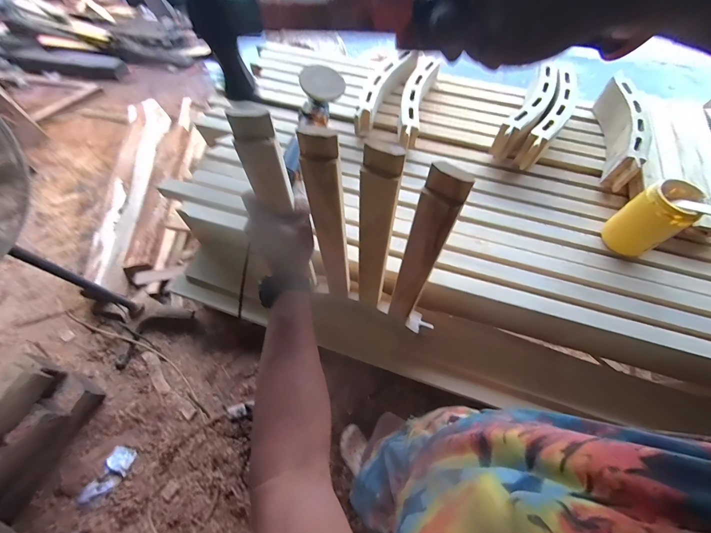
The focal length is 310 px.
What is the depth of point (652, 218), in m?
0.57
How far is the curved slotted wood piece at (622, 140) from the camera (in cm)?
75.5
